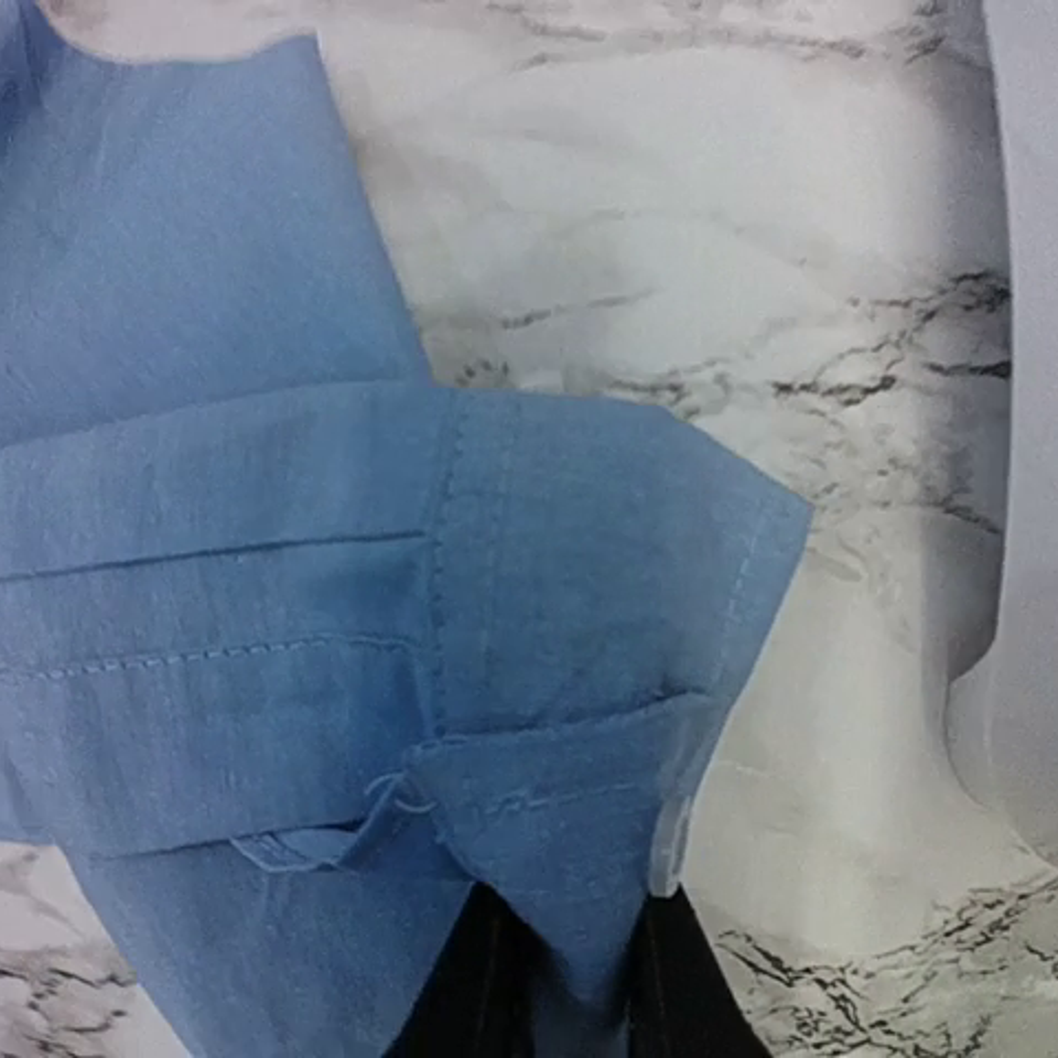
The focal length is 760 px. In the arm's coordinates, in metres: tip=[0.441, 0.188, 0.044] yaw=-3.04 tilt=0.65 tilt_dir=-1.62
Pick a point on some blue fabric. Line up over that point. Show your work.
Blue fabric: at (247, 616)
Spot straight below the gripper: (550, 907)
Gap right in the picture ~ -0.047 m
Gap up in the picture ~ 0.041 m
Picture right, in the arm's axes = (cos(yaw), sin(yaw)) = (cos(-3.04), sin(-3.04)) = (-0.995, -0.101)
Picture up, in the arm's axes = (-sin(yaw), cos(yaw)) = (0.101, -0.995)
Move = gap right * picture right + gap up * picture up = -0.047 * (-0.995, -0.101) + 0.041 * (0.101, -0.995) = (0.051, -0.036) m
Goal = tip + move = (0.441, 0.188) + (0.051, -0.036) = (0.492, 0.152) m
Distance to move = sqrt(0.051**2 + (-0.036)**2) = 0.062 m
Lined up before the move (within 0.02 m)? 0.062 >= 0.02, so no
